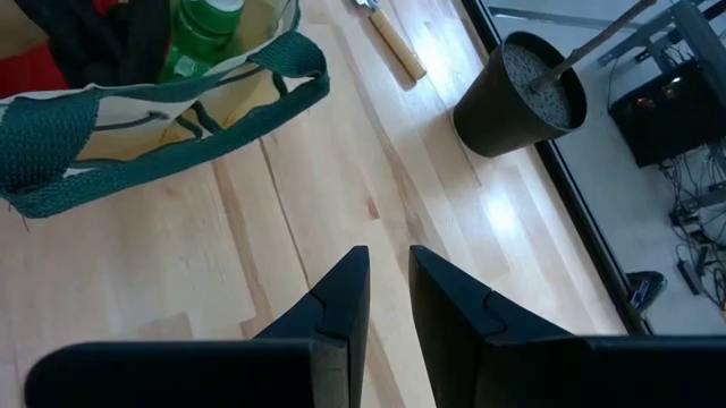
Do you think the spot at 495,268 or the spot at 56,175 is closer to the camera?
spot at 56,175
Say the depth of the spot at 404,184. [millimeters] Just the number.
371
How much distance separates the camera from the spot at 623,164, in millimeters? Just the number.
2313
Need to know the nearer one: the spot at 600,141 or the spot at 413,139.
spot at 413,139
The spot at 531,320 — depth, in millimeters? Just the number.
65
